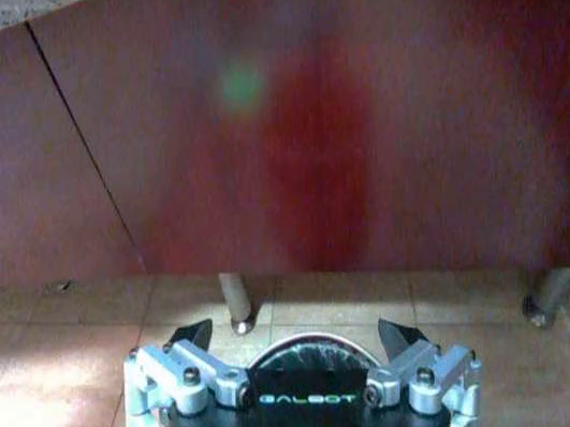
Input: whats closer to the camera pixel (x=450, y=235) or pixel (x=549, y=343)
Options: pixel (x=549, y=343) | pixel (x=450, y=235)
Output: pixel (x=450, y=235)
Input: whats closer to the camera pixel (x=145, y=135) or pixel (x=359, y=84)
Options: pixel (x=359, y=84) | pixel (x=145, y=135)
Output: pixel (x=359, y=84)
Input: whats closer to the camera pixel (x=496, y=34) or pixel (x=376, y=285)
Options: pixel (x=376, y=285) | pixel (x=496, y=34)
Output: pixel (x=496, y=34)
Input: From where this photo was taken, how far away is pixel (x=215, y=55)?
Options: 30 in | 15 in
Output: 15 in
Input: How much is the distance from pixel (x=215, y=55) to pixel (x=359, y=84)?
Options: 10 in | 6 in
Output: 6 in
Input: From pixel (x=376, y=285), how far is pixel (x=145, y=135)?
Options: 97 in | 21 in | 45 in
Output: 21 in
